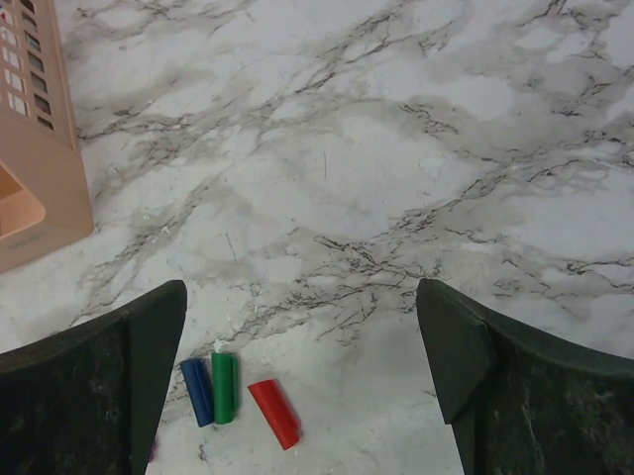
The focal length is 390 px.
what is distance of the point at (x=108, y=67) to the camera
A: 24.4 inches B: 12.6 inches
Answer: B
depth from camera for the point at (x=368, y=261)
A: 20.9 inches B: 30.9 inches C: 9.5 inches D: 14.1 inches
Answer: C
Can you tell how far the point at (x=583, y=224) is from the camera?
A: 4.7 inches B: 8.6 inches
Answer: B
Give me the depth of the point at (x=284, y=301).
A: 9.8 inches B: 6.5 inches
Answer: A
I want to know how far the point at (x=464, y=454) is from the camera.
A: 4.1 inches B: 2.6 inches
Answer: A
Can you measure the point at (x=368, y=261) to the point at (x=583, y=224)?
A: 3.4 inches B: 10.1 inches C: 4.9 inches D: 7.0 inches
Answer: C
